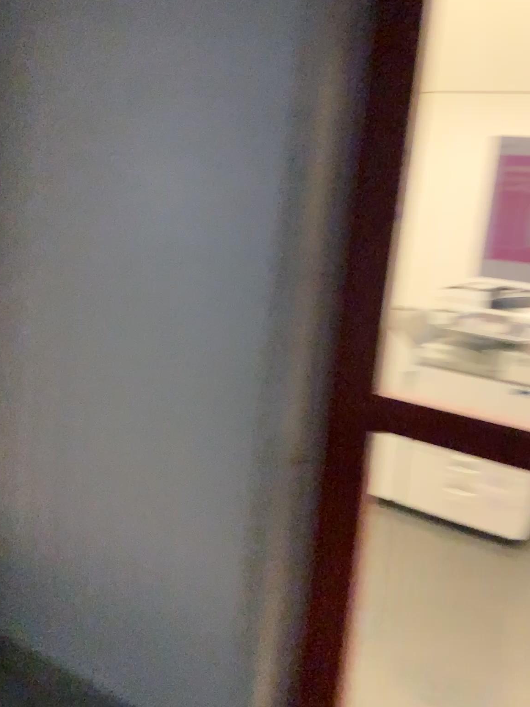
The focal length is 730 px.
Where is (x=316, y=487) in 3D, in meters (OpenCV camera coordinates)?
(0.12, 0.32, 1.78)

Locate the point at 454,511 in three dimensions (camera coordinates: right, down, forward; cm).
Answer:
(90, 75, 355)

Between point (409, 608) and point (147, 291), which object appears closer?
point (147, 291)

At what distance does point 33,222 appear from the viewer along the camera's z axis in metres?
2.00

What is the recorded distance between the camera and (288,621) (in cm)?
189

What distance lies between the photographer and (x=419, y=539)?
11.5 feet

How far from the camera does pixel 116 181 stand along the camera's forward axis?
1.83 m

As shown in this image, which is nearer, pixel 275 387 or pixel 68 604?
pixel 275 387

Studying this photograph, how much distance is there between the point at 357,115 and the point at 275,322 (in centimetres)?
50

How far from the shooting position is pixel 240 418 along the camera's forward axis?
1.74 metres

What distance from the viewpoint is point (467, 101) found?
3.96 m

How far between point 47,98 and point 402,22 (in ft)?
3.11

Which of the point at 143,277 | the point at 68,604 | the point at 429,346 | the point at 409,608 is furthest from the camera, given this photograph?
the point at 429,346

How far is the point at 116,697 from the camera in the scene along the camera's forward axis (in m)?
2.09

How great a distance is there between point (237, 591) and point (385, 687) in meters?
0.91

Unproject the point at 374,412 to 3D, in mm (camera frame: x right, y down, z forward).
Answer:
(250, 132, 1685)

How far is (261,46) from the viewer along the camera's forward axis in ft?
5.17

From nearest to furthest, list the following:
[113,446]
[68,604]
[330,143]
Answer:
[330,143]
[113,446]
[68,604]

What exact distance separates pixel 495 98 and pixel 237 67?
2.73m

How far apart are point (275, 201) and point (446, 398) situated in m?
2.11

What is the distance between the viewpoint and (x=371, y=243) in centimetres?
162

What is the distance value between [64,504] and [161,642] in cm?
46

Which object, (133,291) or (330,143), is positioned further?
(133,291)
